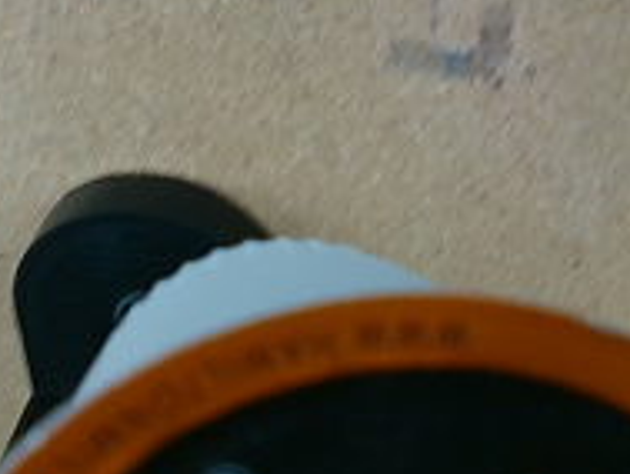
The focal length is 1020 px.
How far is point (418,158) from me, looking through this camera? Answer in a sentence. In this image, the depth of point (418,158) is roughly 412 millimeters.
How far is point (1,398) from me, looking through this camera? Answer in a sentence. In this image, the depth of point (1,398) is roughly 527 millimeters.
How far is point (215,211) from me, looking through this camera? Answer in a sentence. In this image, the depth of point (215,211) is roughly 424 millimeters.
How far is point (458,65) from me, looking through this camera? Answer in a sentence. In this image, the depth of point (458,65) is roughly 386 millimeters.
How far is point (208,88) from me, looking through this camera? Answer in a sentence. In this image, the depth of point (208,88) is roughly 405 millimeters.
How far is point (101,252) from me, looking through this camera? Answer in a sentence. In this image, the depth of point (101,252) is roughly 422 millimeters.
